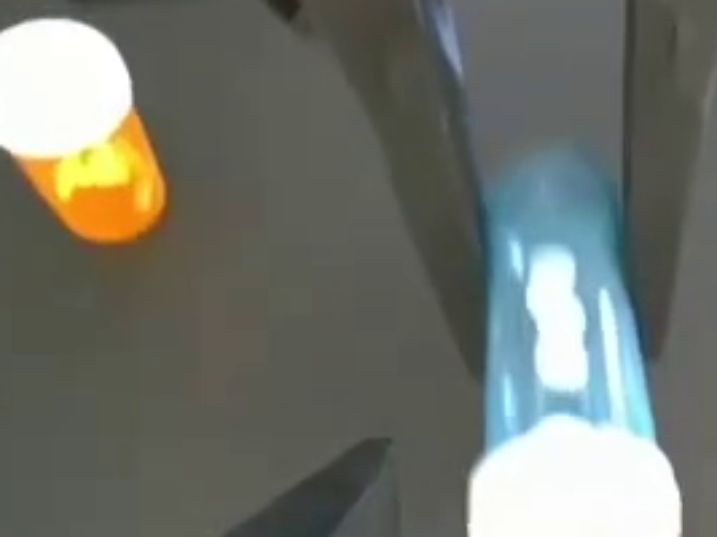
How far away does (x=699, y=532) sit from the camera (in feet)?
0.899

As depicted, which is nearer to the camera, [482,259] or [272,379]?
[482,259]

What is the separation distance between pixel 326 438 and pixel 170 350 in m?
0.064

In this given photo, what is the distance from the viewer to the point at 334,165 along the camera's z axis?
352 millimetres

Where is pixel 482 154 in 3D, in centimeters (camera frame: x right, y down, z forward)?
(5.1, -4.6, 35.1)

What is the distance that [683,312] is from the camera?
1.024 ft

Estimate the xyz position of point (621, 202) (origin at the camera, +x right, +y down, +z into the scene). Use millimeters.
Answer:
(43, -11, 138)

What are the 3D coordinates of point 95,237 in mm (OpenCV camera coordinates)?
(-92, -10, 338)

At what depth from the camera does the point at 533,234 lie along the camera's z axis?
0.418 ft

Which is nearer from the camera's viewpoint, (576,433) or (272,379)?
(576,433)

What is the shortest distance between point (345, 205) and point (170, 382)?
0.300 feet

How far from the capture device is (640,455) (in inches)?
3.86

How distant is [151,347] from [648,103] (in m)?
0.235

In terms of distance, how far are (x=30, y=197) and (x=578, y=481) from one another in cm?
29.6

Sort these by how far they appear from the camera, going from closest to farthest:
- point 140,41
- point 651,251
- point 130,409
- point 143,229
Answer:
point 651,251 → point 130,409 → point 143,229 → point 140,41

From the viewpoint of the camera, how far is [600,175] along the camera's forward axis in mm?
138

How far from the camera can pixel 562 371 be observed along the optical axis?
109 mm

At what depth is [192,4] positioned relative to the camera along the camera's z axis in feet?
1.289

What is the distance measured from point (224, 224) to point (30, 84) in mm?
80

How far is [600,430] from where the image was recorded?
99 mm

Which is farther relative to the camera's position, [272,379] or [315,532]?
[272,379]

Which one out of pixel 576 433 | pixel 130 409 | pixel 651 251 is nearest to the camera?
pixel 576 433

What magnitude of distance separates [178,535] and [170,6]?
0.222m
